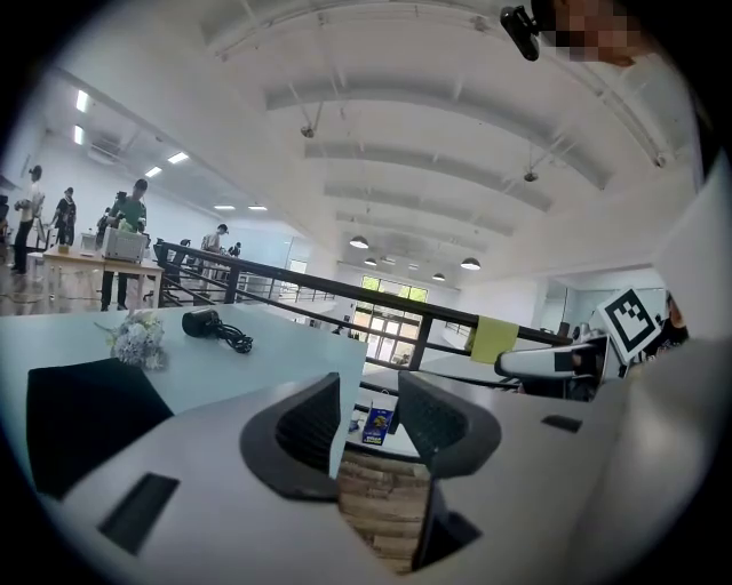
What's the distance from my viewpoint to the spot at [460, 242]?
About 5156 mm.
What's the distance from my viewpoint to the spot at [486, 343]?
About 866 mm.
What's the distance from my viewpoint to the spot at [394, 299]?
About 938 mm.
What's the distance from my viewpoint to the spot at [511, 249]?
About 4263 mm.
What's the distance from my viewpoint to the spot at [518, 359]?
About 130 mm.
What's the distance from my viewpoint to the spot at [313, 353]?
About 563 mm.
